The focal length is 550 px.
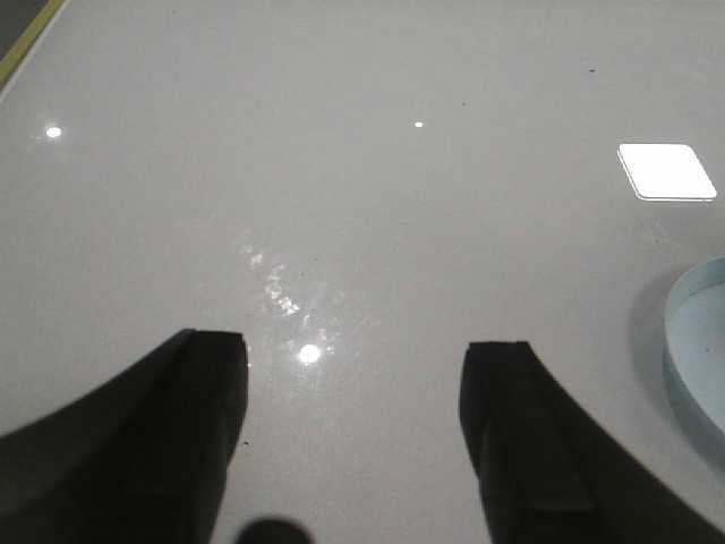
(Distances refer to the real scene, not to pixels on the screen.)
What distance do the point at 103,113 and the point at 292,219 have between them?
241mm

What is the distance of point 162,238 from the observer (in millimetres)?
445

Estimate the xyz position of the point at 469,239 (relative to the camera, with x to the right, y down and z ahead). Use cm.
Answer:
(8.6, -0.6, 45.2)

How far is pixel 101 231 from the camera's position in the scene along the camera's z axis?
1.471ft

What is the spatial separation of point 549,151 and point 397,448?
32.6 cm

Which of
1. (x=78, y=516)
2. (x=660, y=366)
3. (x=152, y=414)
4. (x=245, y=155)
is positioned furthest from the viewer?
(x=245, y=155)

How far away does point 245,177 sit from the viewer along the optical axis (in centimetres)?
49.6

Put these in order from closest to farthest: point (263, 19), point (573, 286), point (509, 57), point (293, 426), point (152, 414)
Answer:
point (152, 414)
point (293, 426)
point (573, 286)
point (509, 57)
point (263, 19)

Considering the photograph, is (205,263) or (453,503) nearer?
(453,503)

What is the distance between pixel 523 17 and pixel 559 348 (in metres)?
0.48

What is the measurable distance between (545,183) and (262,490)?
13.60 inches

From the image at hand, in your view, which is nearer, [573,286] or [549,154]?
[573,286]

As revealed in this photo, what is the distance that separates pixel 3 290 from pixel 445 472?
337 millimetres

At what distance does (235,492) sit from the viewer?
1.050ft

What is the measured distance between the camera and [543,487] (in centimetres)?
7.5

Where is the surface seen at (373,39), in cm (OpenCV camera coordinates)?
(1.1, -24.4, 65.7)

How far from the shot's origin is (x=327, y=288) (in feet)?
1.37

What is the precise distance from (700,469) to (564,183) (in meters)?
0.25

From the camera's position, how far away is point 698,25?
0.69m

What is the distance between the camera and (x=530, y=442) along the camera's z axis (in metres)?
0.08

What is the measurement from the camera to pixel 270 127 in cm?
54.3

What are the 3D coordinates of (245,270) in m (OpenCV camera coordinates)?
(-0.091, 0.018, 0.426)

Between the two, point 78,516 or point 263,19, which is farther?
point 263,19
